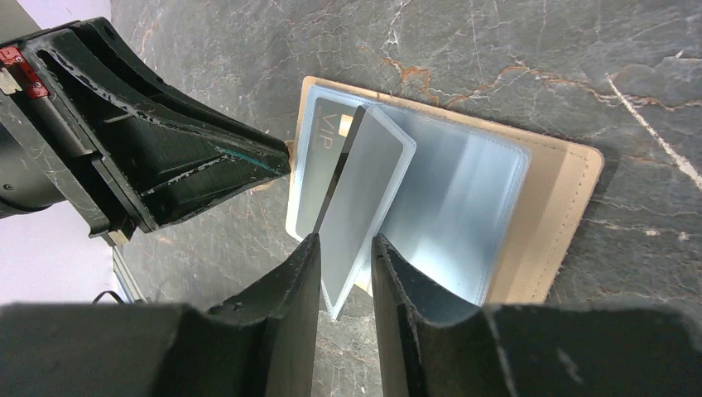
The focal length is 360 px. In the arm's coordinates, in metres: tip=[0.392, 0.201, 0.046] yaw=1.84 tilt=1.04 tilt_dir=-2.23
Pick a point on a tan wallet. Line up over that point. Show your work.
Tan wallet: at (566, 163)
Spot straight below the gripper: (359, 236)
Offset right in the picture ≈ 0.070 m
Offset up in the picture ≈ 0.033 m
Picture right, in the arm's axes = (cos(yaw), sin(yaw)) = (cos(1.84), sin(1.84)) = (-0.266, 0.964)
Picture up, in the arm's axes = (-sin(yaw), cos(yaw)) = (-0.964, -0.266)
Move = offset right × picture right + offset up × picture up = 0.070 × (-0.266, 0.964) + 0.033 × (-0.964, -0.266) = (-0.050, 0.059) m
New position = tip + move = (0.392, 0.201) + (-0.050, 0.059) = (0.342, 0.260) m
Distance to move = √((-0.050)² + 0.059²) = 0.077 m
Lined up before moving (within 0.02 m)? 0.077 ≥ 0.02, so no
